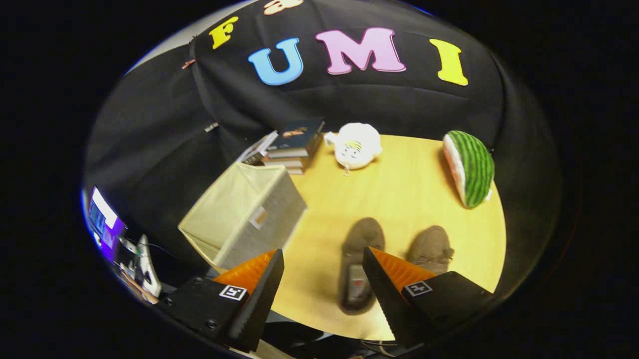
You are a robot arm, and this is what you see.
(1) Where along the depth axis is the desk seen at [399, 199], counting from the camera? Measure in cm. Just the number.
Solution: 39.7
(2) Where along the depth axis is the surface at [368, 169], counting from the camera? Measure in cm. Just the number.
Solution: 51.2
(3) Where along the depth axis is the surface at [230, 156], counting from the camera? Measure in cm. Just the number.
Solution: 101.7
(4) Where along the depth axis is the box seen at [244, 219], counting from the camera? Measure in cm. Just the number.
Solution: 25.1
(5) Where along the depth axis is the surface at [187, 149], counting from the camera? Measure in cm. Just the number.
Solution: 75.5
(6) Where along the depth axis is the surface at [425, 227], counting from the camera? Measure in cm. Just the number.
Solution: 31.7
